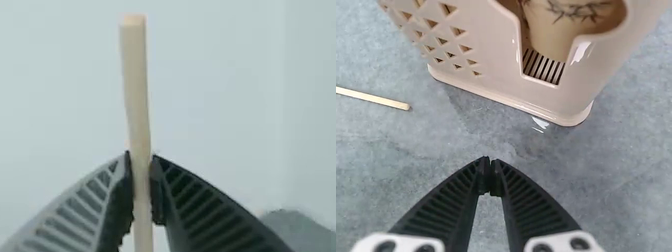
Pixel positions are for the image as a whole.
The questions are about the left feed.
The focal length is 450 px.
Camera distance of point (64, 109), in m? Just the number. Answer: 0.449
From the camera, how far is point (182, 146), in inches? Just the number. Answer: 22.9
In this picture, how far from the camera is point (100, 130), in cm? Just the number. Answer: 48.5
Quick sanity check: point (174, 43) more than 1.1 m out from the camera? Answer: Nope.
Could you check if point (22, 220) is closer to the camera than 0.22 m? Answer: Nope.
